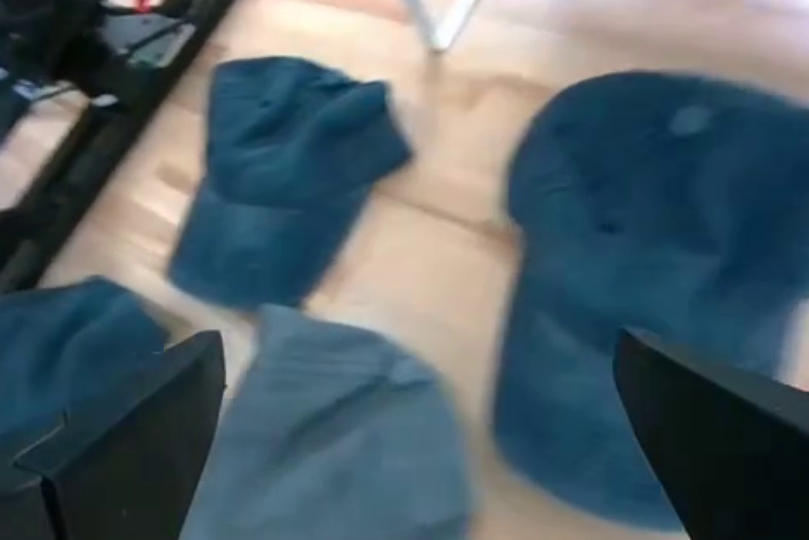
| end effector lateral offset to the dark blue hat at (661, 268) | right 13.8 cm |
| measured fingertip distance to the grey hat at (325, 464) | 21.9 cm |
